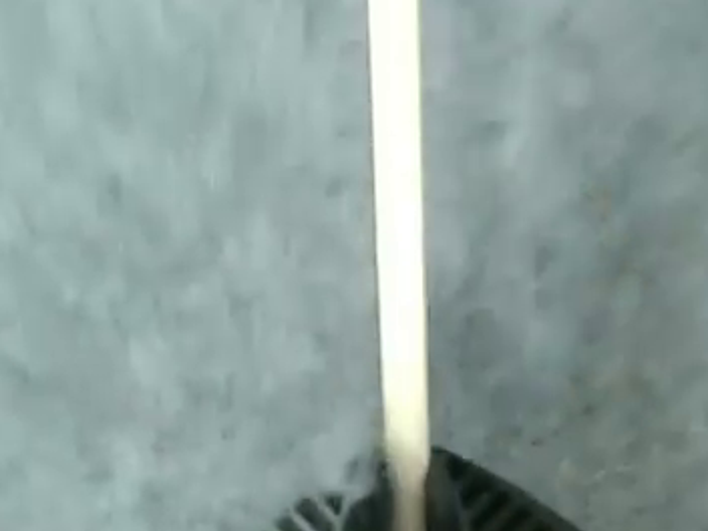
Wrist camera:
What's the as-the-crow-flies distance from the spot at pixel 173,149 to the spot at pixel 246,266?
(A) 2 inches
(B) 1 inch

(B)

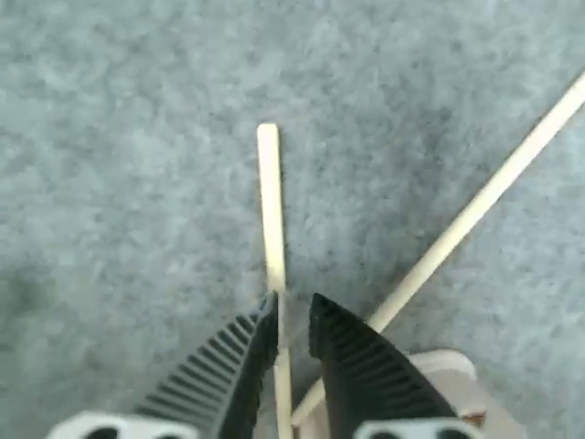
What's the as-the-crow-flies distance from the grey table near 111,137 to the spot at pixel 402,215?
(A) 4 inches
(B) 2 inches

(A)

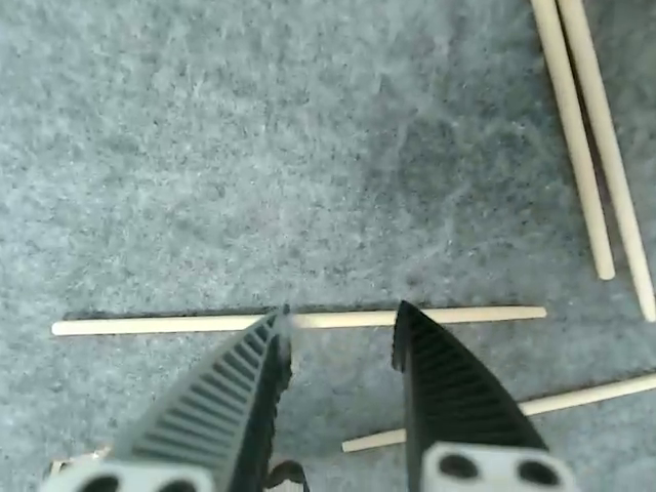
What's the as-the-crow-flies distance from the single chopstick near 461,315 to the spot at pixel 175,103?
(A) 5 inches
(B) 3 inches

(A)

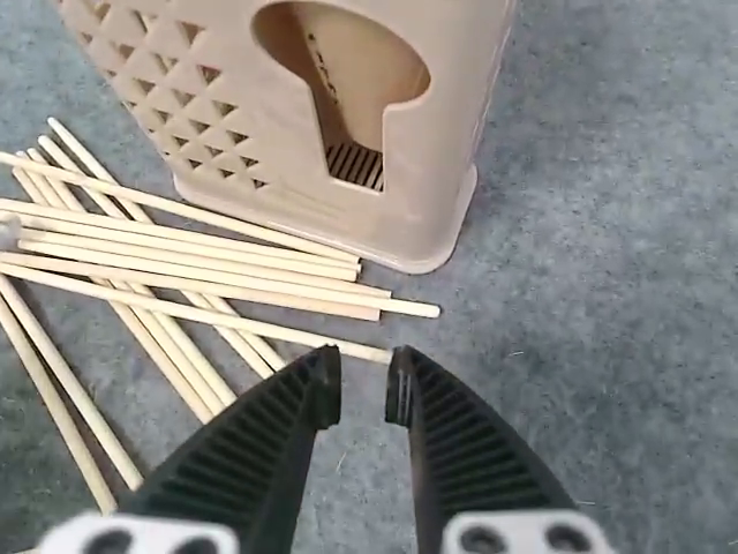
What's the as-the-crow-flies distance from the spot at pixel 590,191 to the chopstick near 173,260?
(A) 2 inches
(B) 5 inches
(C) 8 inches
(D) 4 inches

(C)

